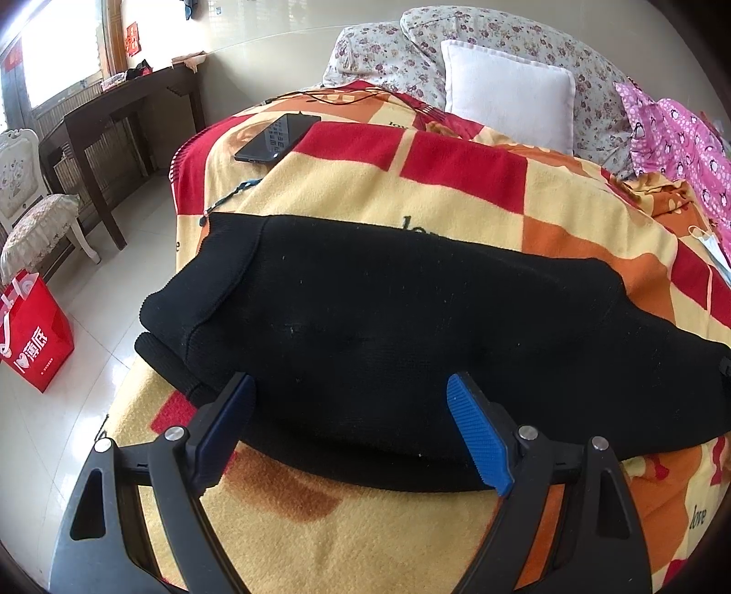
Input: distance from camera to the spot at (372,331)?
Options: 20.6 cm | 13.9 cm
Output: 13.9 cm
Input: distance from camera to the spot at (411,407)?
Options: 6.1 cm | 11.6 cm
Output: 11.6 cm
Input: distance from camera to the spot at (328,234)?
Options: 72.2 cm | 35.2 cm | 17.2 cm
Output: 17.2 cm
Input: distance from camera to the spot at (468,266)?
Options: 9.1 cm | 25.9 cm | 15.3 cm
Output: 15.3 cm
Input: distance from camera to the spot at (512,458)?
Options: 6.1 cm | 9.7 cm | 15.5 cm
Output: 6.1 cm
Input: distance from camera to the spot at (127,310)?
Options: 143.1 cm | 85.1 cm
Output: 85.1 cm
